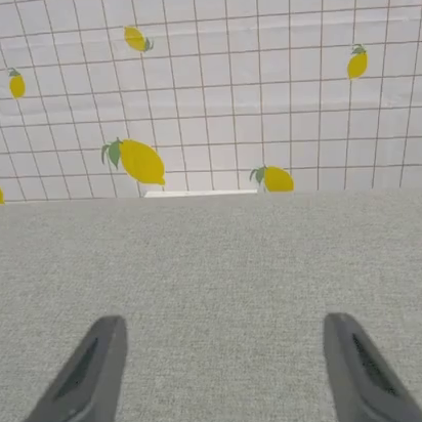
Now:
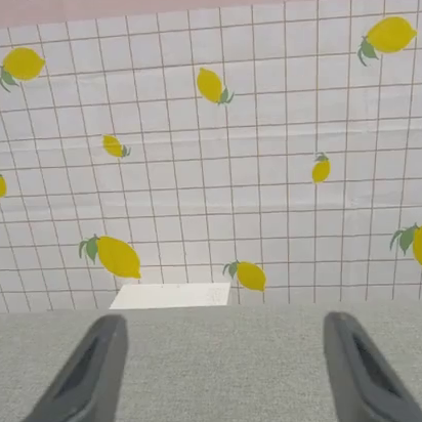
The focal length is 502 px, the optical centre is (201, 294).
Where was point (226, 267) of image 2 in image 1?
[253, 173]
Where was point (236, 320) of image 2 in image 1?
[272, 203]
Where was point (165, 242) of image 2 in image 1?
[190, 145]
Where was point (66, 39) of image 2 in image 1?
out of view
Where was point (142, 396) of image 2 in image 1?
[180, 271]
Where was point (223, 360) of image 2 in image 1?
[262, 238]
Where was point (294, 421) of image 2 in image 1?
[338, 290]
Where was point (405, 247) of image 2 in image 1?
out of view
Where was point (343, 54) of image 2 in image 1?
out of view
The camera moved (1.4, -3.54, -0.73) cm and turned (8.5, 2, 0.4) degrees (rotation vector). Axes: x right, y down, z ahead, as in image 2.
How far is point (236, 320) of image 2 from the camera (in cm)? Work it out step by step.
Match in image 1: (272, 203)
Lens distortion: small
With the camera's turn undone = (272, 203) rotated by (-8.5, -2, -0.4) degrees = (253, 278)
Disparity in y = 278 - 320 = -42 px
Pixels from centre = 278 - 294 = -16 px
Depth = (focal length · move down - pixels from centre · move ahead) / disparity = (502 · (-3.54) - (-16) · (-0.73)) / (-42) = (-1777.08 - 11.68) / (-42) = -1788.76 / (-42) = 42.6 cm
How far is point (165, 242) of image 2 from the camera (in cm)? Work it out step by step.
Match in image 1: (190, 145)
Lens distortion: small
With the camera's turn undone = (190, 145) rotated by (-8.5, -2, -0.4) degrees = (172, 223)
Disparity in y = 223 - 242 = -19 px
Pixels from centre = 223 - 294 = -71 px
Depth = (focal length · move down - pixels from centre · move ahead) / disparity = (502 · (-3.54) - (-71) · (-0.73)) / (-19) = (-1777.08 - 51.83) / (-19) = -1828.91 / (-19) = 96.3 cm
